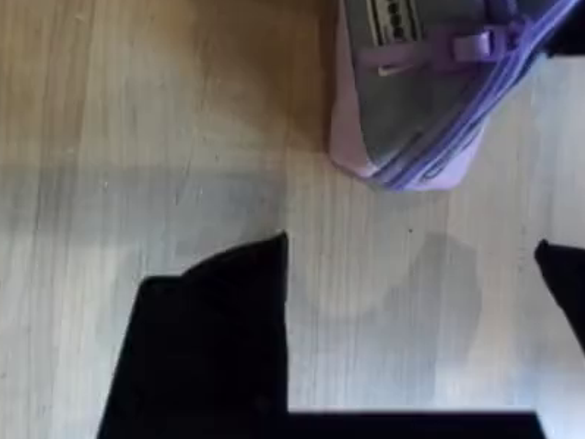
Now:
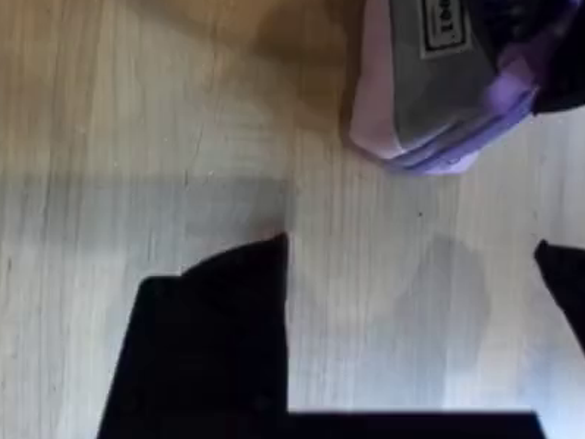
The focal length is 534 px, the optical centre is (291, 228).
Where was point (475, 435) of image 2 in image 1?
on the gripper
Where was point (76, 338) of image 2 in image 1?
[66, 357]
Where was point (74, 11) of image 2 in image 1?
[62, 27]
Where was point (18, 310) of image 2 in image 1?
[6, 330]
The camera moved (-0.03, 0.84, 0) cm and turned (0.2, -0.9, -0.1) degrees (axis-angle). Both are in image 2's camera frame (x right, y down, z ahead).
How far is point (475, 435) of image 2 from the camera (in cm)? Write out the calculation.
Match in image 1: it moves with the camera, so can't triangulate
Depth ≈ 10.4 cm
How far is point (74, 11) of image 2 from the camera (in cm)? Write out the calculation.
Match in image 1: (62, 27)
Lens distortion: small
Corrected for the turn = (62, 27) rotated by (-0.2, 0.9, 0.1) degrees = (73, 30)
Shift in y = 30 - 11 = 19 px
Pixels from centre = 30 - 228 = -198 px
Depth = (focal length * move down - pixels from centre * move ahead) / shift = (534 * 0.84 - (-198) * 0) / 19 = (448.56 - 0) / 19 = 448.56 / 19 = 23.6 cm
